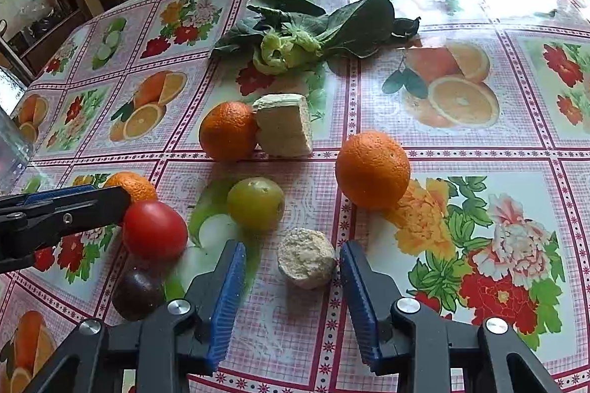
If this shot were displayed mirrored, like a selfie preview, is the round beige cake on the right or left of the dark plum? left
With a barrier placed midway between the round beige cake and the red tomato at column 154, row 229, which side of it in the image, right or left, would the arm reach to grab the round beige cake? right
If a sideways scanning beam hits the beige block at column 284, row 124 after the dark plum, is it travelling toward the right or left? right
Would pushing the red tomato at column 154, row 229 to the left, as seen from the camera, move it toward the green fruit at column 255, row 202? no
